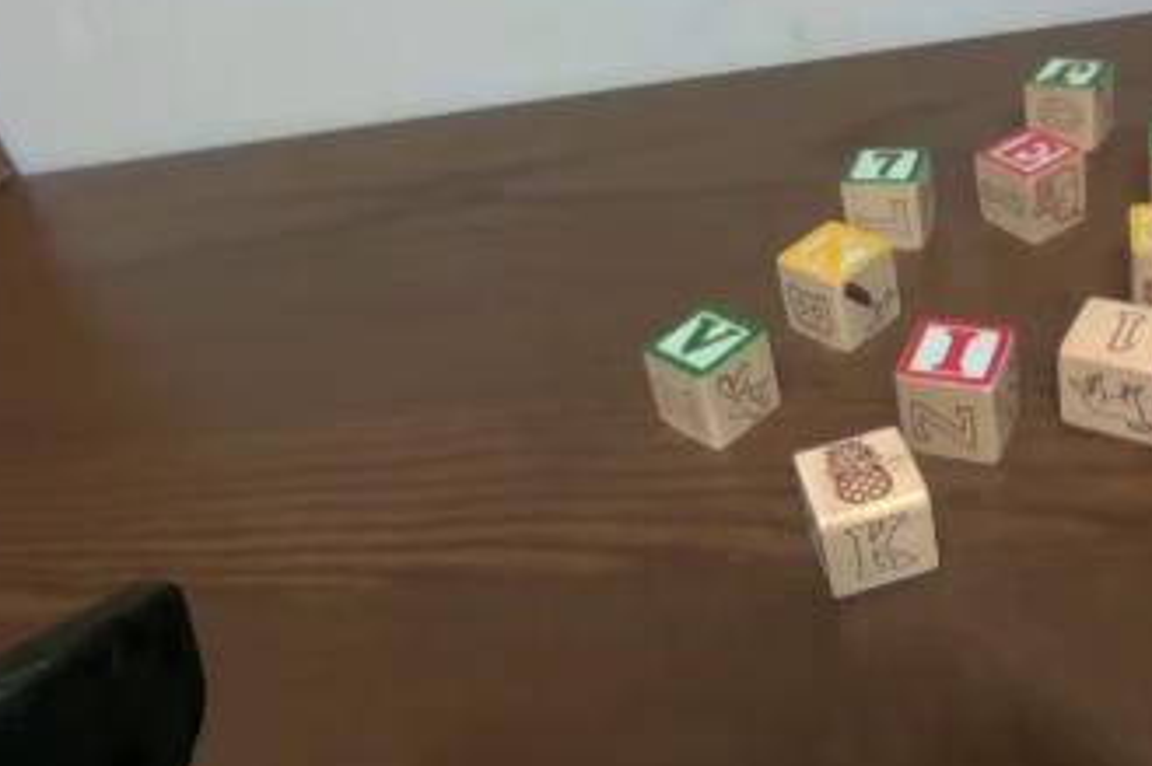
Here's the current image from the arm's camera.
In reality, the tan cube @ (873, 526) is 3.1cm wide.
